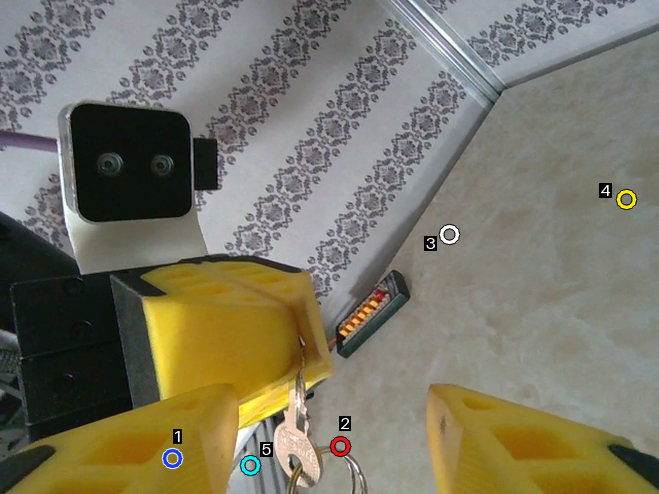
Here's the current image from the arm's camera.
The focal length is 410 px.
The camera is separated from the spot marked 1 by 2.4 inches.
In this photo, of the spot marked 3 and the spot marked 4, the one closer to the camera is the spot marked 4.
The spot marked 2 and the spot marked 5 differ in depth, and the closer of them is the spot marked 2.
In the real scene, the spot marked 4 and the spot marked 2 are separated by 16.3 inches, point to point.
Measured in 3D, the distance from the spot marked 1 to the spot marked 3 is 22.3 inches.
